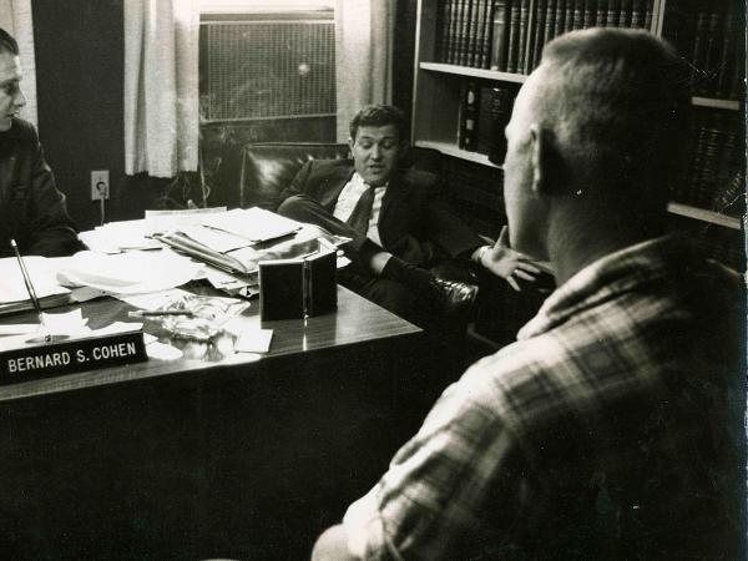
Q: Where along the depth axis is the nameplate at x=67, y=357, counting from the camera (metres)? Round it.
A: approx. 2.2 metres
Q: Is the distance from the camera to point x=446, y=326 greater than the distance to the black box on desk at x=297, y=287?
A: yes
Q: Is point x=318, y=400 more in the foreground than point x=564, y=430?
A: no
